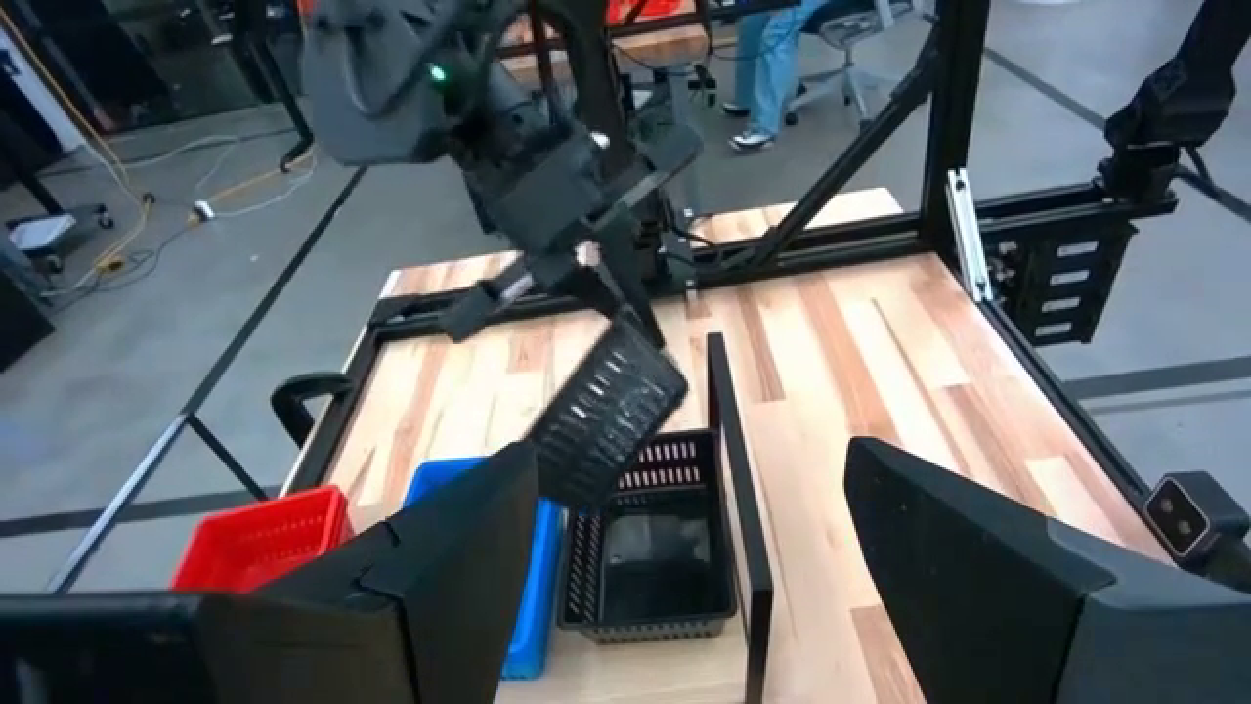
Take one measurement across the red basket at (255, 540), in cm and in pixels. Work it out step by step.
Real size ≈ 12.5 cm
Edges: (181, 566), (347, 522)
Apparent size = √((347 - 181)² + (566 - 522)²) = 172 px
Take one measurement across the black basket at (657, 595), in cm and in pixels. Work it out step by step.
Real size ≈ 12.7 cm
Edges: (563, 544), (727, 531)
Apparent size = √((727 - 563)² + (544 - 531)²) = 165 px
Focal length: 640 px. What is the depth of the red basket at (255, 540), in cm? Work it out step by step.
Distance = focal length · real size / apparent size = 640 · 12.5 / 172 = 46.5 cm
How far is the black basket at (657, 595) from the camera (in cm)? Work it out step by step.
Distance = focal length · real size / apparent size = 640 · 12.7 / 165 = 49.3 cm
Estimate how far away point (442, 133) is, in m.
0.291
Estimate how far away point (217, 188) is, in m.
3.996
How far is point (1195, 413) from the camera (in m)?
1.507
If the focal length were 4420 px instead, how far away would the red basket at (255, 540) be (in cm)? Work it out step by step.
Distance = focal length · real size / apparent size = 4420 · 12.5 / 172 = 321.2 cm
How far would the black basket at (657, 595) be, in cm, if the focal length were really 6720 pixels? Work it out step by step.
Distance = focal length · real size / apparent size = 6720 · 12.7 / 165 = 517.2 cm
